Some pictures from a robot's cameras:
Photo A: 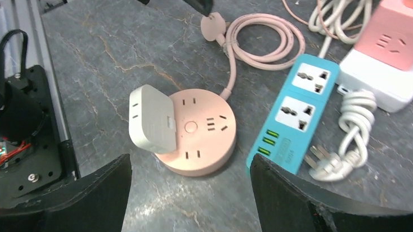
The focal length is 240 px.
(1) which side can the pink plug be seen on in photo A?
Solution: right
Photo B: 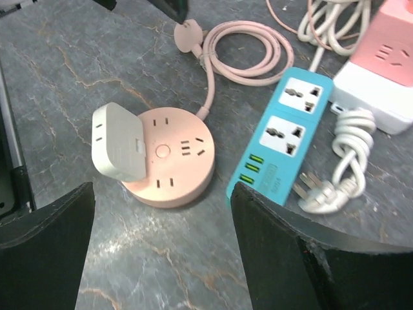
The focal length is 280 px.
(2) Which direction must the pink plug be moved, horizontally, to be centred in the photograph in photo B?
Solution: left
